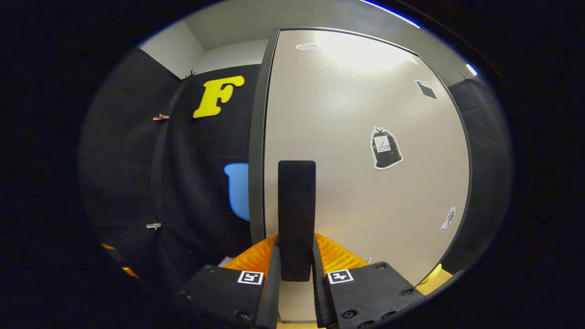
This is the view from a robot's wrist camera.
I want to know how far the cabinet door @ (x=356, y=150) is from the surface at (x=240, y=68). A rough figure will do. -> 96 cm.
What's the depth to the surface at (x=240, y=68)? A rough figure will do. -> 68 cm.
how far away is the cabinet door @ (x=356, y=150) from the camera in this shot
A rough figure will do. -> 14 cm.
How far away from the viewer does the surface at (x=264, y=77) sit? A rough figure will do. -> 15 cm.
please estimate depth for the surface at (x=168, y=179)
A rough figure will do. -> 59 cm.
